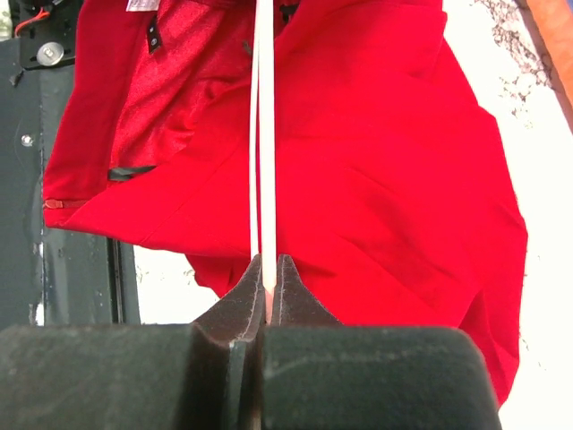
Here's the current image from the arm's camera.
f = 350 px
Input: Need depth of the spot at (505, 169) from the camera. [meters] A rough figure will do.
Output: around 0.28m
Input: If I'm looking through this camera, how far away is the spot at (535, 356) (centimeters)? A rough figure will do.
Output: around 27cm
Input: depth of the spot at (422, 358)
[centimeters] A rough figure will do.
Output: around 3cm
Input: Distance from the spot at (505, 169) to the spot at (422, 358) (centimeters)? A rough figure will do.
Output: around 31cm
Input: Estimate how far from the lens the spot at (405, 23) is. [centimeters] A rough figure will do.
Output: around 27cm
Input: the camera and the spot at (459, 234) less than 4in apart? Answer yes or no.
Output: no
